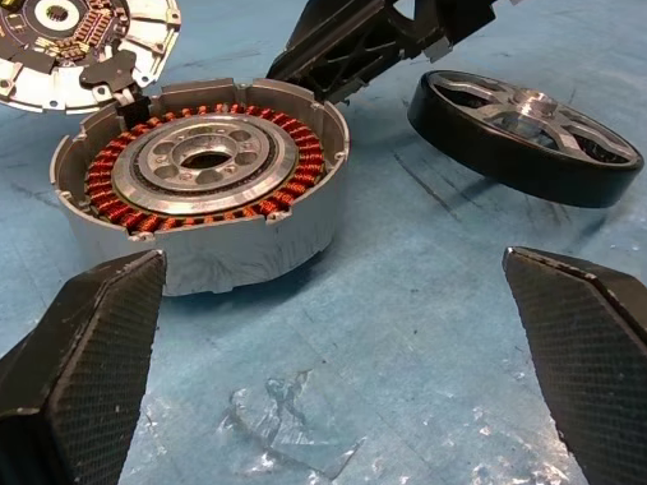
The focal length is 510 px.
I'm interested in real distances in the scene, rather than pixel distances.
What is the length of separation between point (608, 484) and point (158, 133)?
0.157 metres

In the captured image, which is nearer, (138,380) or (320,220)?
(138,380)

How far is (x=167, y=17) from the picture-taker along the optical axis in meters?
0.197

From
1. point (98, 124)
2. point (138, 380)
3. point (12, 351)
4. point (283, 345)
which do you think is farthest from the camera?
point (98, 124)

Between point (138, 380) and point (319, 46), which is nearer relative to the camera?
point (138, 380)

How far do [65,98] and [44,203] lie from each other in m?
0.043

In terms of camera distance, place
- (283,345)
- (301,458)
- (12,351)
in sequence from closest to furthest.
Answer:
1. (12,351)
2. (301,458)
3. (283,345)

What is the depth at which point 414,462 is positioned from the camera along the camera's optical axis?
0.413 ft

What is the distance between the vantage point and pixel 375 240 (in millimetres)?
183

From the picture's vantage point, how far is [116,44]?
18.7 centimetres

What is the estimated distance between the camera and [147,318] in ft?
0.302

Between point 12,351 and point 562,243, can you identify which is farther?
point 562,243

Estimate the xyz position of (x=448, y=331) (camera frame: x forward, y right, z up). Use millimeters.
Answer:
(155, 38, -27)

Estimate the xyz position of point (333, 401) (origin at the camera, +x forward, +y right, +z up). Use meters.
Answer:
(0.137, 0.002, -0.043)

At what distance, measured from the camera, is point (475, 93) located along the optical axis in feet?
0.650

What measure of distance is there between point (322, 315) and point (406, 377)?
3.2 cm

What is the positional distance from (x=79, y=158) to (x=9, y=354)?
11.6cm

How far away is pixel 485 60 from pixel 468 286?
0.600 feet

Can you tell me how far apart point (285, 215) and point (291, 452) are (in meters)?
0.062

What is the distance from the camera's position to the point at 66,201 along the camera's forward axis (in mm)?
139

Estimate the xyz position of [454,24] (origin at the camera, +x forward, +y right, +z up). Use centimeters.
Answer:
(19.3, 5.1, 8.5)

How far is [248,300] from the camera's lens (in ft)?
0.522

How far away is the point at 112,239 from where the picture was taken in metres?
0.132
